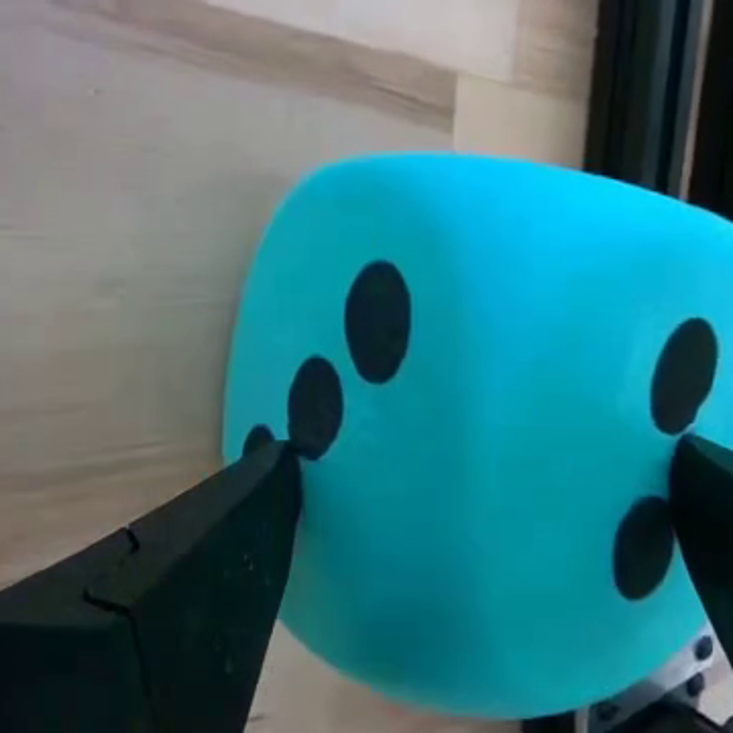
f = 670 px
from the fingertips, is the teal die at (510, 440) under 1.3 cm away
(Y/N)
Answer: N
